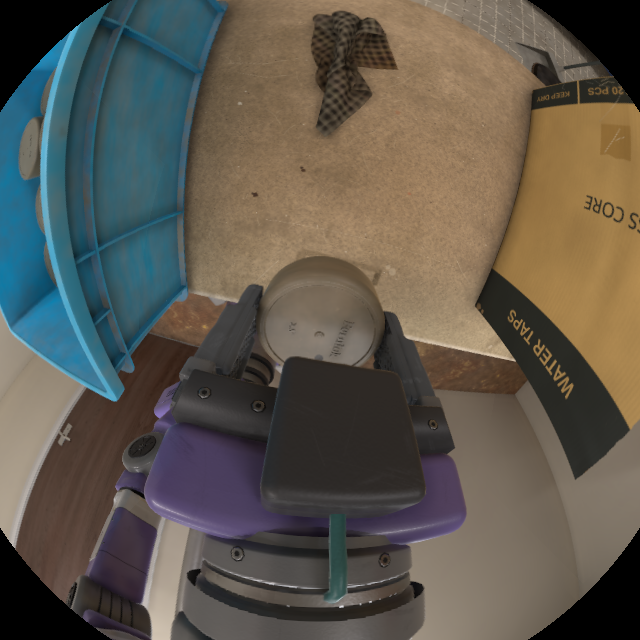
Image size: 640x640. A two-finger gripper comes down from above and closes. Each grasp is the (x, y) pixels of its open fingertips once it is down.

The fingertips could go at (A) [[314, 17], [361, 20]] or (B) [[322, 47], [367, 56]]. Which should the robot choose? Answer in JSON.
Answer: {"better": "B", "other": "slips"}

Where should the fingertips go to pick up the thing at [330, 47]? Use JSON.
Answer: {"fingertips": [[306, 82], [367, 65]]}

